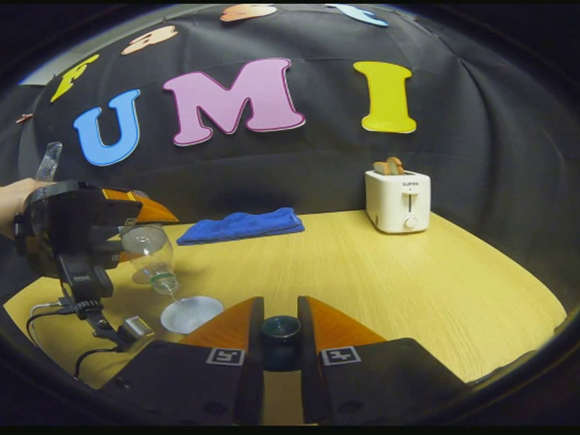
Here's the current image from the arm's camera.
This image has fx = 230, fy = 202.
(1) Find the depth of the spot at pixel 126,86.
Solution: 473 mm
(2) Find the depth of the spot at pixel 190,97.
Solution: 520 mm
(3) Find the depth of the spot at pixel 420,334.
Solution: 200 mm
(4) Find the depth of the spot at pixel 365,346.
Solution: 71 mm
